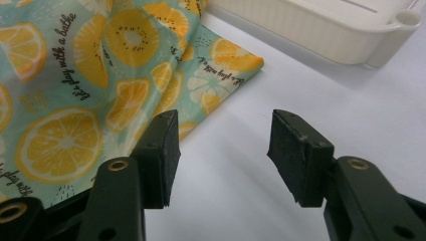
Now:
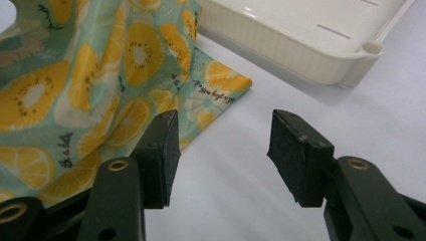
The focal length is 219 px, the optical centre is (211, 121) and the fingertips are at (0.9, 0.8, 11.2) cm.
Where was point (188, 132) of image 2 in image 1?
[191, 115]
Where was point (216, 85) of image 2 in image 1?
[223, 64]
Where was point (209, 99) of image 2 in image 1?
[215, 79]
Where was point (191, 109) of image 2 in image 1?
[194, 90]
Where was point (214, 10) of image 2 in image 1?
out of view
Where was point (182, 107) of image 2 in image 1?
[184, 87]
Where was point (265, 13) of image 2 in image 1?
out of view
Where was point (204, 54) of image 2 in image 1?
[211, 31]
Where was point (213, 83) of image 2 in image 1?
[220, 61]
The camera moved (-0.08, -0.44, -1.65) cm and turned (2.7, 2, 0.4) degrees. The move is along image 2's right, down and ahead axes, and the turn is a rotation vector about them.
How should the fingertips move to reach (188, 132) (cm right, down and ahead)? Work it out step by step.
Match in image 1: (191, 115)
Lens distortion: small
With the camera's turn undone = (191, 115) rotated by (-2.7, -2, -0.4) degrees = (183, 125)
Disparity in y = 125 − 132 = -7 px, too small to triangulate
Depth ≈ 17.1 cm
Right of the camera = (x − centre x) × depth / focal length = (188 − 211) × 17.1 / 219 = -1.8 cm
Down from the camera = (y − centre y) × depth / focal length = (132 − 121) × 17.1 / 219 = 0.9 cm
From the fingertips = (right, down, depth) − fingertips = (-1.8, 0.9, 17.1) − (0.9, 0.8, 11.2) = (-2.7, 0.1, 5.9) cm
Between the fingers? no
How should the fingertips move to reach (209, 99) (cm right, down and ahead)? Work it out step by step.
Match in image 1: (215, 79)
Lens distortion: small
With the camera's turn undone = (215, 79) rotated by (-2.7, -2, -0.4) degrees = (207, 90)
Disparity in y = 90 − 99 = -9 px, too small to triangulate
Depth ≈ 18.0 cm
Right of the camera = (x − centre x) × depth / focal length = (209 − 211) × 18.0 / 219 = -0.2 cm
Down from the camera = (y − centre y) × depth / focal length = (99 − 121) × 18.0 / 219 = -1.8 cm
From the fingertips = (right, down, depth) − fingertips = (-0.2, -1.8, 18.0) − (0.9, 0.8, 11.2) = (-1.1, -2.6, 6.8) cm
Between the fingers? no
